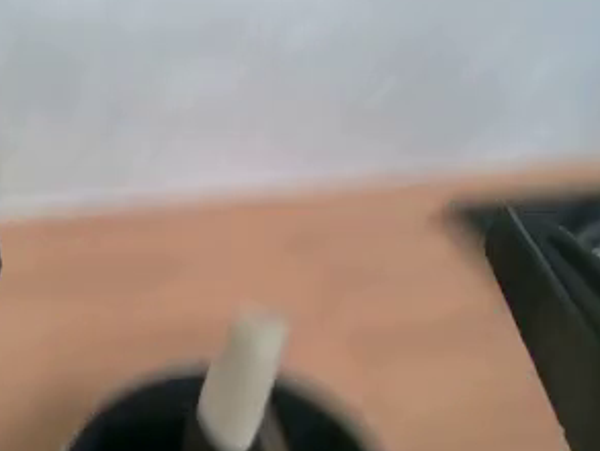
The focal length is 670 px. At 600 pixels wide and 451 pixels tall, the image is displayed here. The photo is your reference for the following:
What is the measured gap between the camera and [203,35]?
0.716 meters

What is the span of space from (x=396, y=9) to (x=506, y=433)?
1.543 feet

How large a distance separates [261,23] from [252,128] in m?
0.128

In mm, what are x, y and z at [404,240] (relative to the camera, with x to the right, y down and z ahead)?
(120, 20, 825)

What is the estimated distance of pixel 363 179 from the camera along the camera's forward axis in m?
0.932

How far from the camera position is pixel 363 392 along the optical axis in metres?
0.605

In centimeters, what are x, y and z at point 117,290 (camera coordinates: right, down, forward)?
(-18.1, 6.4, 63.8)

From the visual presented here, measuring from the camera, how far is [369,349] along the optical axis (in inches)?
25.73

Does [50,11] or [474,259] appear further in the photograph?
[474,259]

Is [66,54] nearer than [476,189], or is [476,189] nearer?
[66,54]

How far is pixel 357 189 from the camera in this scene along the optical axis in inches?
35.69

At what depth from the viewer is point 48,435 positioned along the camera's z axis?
0.487 meters

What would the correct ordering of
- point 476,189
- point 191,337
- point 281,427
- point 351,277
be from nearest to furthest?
point 281,427 < point 191,337 < point 351,277 < point 476,189

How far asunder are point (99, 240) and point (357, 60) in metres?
0.367

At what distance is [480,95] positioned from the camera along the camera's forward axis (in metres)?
0.920

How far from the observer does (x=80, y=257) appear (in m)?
0.669

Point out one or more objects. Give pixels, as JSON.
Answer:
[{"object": "utensil", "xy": [228, 423]}]

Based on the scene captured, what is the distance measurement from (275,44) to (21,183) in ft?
1.076
